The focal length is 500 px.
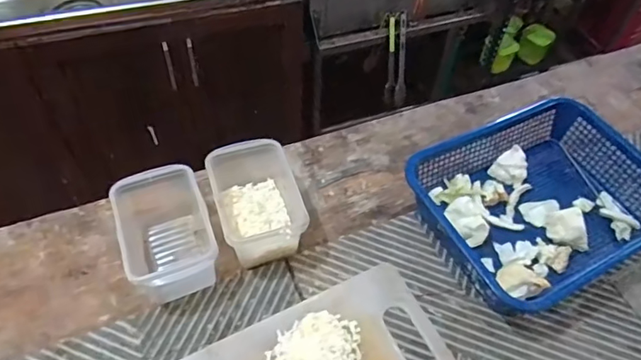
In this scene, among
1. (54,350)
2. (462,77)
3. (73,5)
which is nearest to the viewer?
(54,350)

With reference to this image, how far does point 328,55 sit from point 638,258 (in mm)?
987

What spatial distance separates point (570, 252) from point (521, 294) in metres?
0.112

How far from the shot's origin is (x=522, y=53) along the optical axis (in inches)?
63.95

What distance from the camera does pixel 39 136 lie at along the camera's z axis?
1374mm

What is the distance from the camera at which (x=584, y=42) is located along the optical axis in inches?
83.86

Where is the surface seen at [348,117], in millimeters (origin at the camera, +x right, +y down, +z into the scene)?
(89, -197, 1561)

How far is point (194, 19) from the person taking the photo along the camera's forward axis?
4.088ft

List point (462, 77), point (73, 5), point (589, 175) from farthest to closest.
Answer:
1. point (462, 77)
2. point (73, 5)
3. point (589, 175)

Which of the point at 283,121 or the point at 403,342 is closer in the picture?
the point at 403,342

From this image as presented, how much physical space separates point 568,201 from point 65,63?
1.189 metres

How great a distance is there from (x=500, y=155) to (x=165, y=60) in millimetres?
865

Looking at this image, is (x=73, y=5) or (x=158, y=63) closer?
(x=158, y=63)

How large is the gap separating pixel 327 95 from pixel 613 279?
1009 millimetres

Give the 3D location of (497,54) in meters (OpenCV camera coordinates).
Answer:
(0.566, -0.402, 1.568)

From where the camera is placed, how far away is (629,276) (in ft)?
2.249

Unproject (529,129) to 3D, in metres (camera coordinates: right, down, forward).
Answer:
(0.339, -0.081, 0.794)

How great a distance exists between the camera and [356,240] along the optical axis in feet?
2.360

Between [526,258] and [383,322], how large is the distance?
0.728 feet

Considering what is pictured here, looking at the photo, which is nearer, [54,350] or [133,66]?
[54,350]

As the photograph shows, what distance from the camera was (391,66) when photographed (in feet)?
4.727

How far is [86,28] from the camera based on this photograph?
1.208 metres

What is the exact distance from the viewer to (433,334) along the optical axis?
62.8 centimetres
